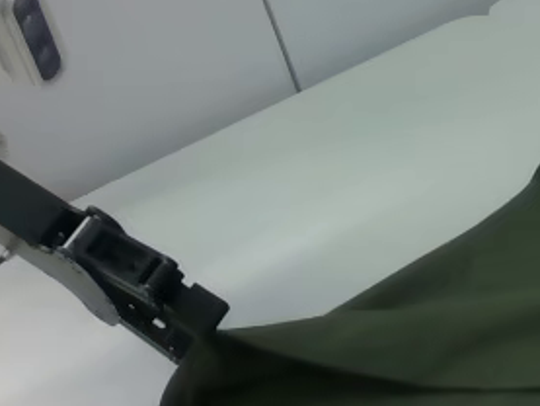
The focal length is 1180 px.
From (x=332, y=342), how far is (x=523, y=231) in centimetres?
12.0

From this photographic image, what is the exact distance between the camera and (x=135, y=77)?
91.3 cm

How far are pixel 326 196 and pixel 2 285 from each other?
9.00 inches

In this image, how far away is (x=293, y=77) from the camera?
0.95 meters

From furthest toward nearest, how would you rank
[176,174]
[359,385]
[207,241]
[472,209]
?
[176,174], [207,241], [472,209], [359,385]

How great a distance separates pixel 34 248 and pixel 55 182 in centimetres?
42.1

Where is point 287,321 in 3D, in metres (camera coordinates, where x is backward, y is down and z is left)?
(-0.627, 0.062, -0.009)

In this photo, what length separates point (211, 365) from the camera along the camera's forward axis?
0.57 metres

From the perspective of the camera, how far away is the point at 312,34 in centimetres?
94.3

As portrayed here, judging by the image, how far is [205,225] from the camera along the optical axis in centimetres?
77.8

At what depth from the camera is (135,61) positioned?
35.72 inches

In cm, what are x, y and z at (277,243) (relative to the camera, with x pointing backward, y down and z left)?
(-71.5, 2.4, -0.5)

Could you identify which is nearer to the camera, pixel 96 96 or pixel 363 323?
pixel 363 323

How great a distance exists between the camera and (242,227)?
2.475ft

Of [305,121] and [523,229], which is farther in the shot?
[305,121]

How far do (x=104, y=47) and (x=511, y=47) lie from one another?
30.5 centimetres

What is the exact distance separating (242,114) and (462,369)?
46.3 cm

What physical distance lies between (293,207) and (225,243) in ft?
0.16

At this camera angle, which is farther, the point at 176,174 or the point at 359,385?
the point at 176,174

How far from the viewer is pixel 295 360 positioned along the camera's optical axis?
561 millimetres

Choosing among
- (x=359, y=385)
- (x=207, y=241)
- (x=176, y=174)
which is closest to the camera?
(x=359, y=385)

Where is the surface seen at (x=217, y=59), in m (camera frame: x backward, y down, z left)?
(-0.926, -0.112, 0.041)

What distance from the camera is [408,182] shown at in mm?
723
